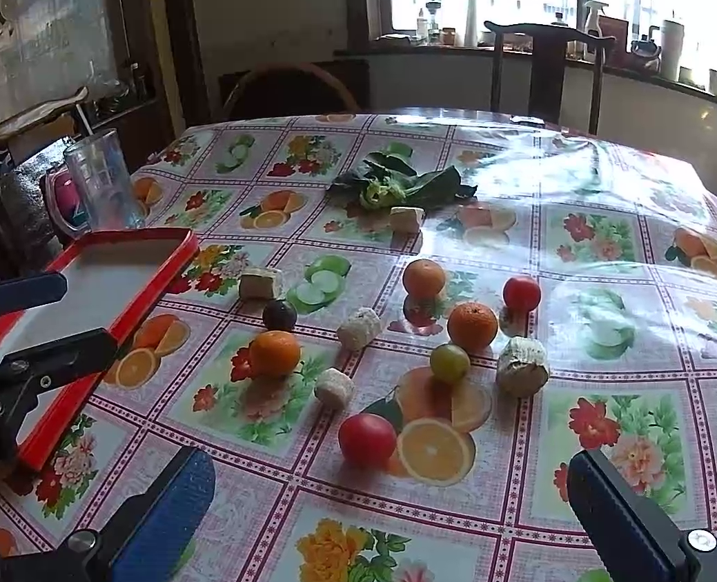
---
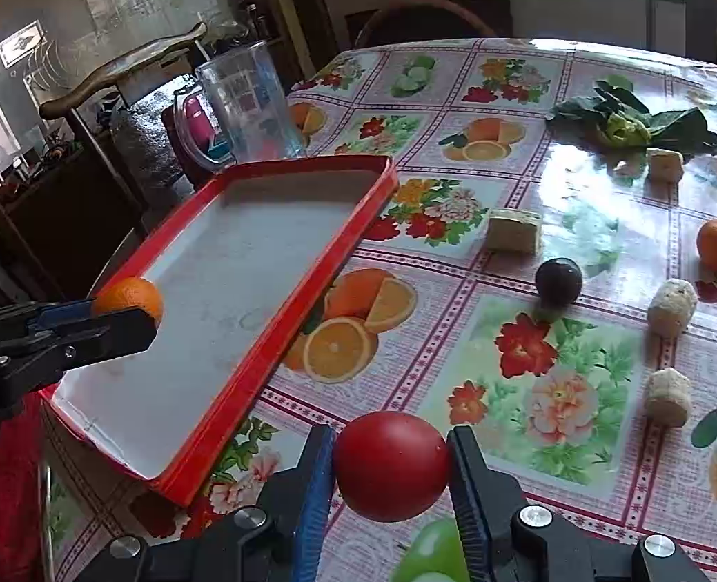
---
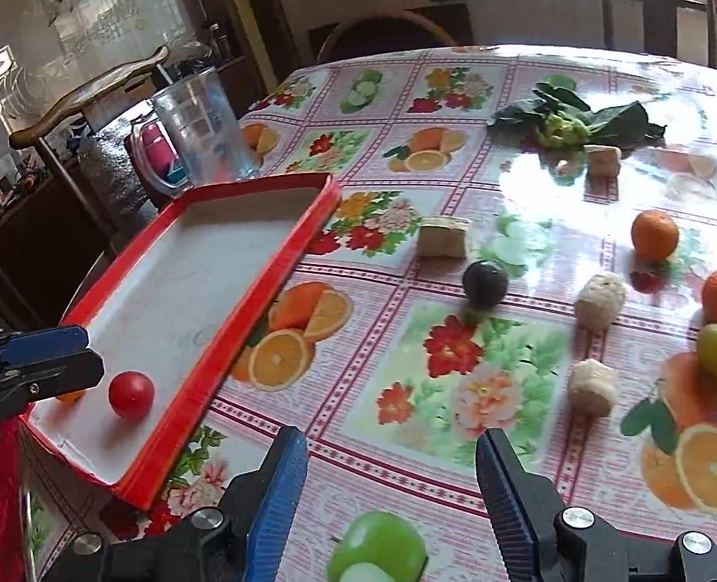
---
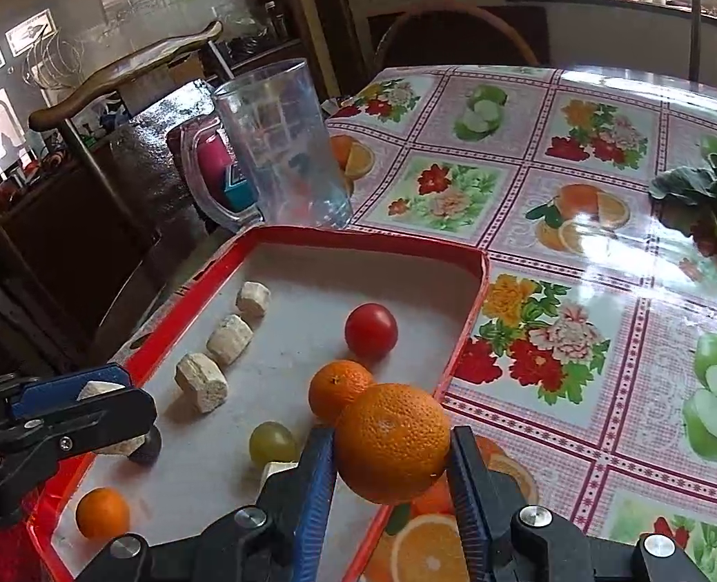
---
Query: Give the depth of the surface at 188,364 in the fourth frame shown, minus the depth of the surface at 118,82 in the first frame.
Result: -1095 mm
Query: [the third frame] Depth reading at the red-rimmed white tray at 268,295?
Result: 285 mm
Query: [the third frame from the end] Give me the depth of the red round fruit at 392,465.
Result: 99 mm
